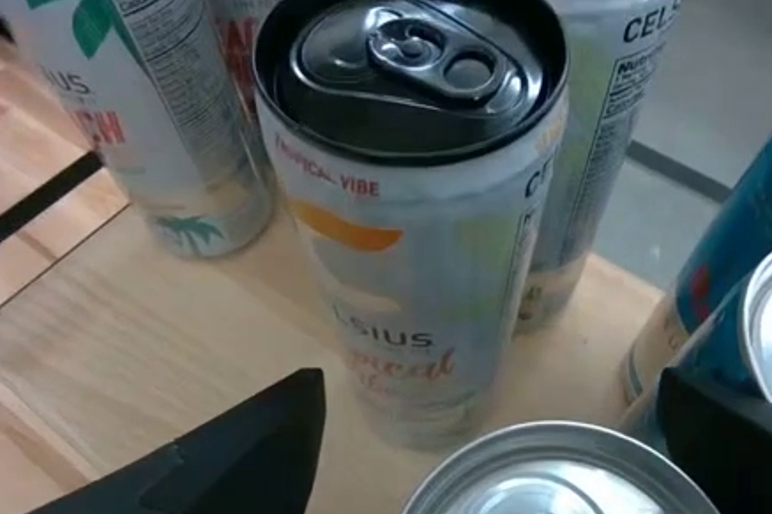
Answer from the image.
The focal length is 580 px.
I need to move sideways to line up with the shiny can at column 557, row 500, and the move is 4 mm right.
